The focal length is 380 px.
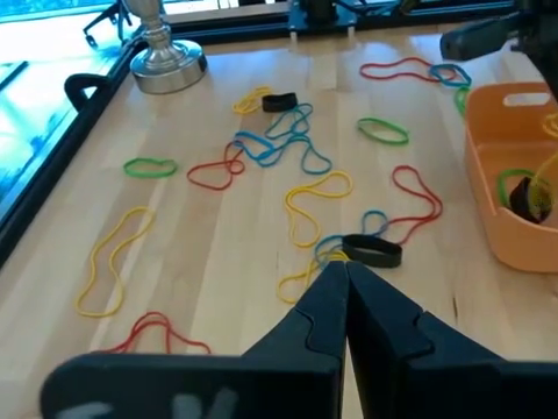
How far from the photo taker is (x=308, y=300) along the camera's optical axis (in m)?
0.08

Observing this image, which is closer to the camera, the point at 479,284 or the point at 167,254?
the point at 479,284

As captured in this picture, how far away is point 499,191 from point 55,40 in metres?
3.93

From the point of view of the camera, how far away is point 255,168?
0.48 metres

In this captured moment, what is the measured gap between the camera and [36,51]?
3225 millimetres

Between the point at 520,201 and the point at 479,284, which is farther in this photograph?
the point at 520,201

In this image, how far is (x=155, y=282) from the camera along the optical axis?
391mm

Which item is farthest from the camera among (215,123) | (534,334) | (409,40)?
(409,40)

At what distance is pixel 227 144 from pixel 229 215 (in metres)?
0.13

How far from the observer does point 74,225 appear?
465 mm

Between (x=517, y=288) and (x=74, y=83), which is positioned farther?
(x=74, y=83)

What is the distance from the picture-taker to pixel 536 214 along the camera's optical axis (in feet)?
1.16

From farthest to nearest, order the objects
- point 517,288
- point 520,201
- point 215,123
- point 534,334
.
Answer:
point 215,123 > point 520,201 > point 517,288 > point 534,334

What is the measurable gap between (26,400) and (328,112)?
46.9cm

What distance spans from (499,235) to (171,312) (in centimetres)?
30.9

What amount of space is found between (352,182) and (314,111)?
0.16 meters

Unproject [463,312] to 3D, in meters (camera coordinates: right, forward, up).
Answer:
(0.161, 0.319, -0.090)

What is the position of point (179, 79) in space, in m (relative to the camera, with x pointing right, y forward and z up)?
(-0.165, 0.635, 0.215)

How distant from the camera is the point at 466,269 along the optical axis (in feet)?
1.13

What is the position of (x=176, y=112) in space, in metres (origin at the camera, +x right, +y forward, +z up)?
(-0.160, 0.598, 0.152)

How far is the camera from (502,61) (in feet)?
1.86

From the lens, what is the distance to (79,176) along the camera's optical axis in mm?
526

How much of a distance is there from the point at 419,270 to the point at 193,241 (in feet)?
0.78
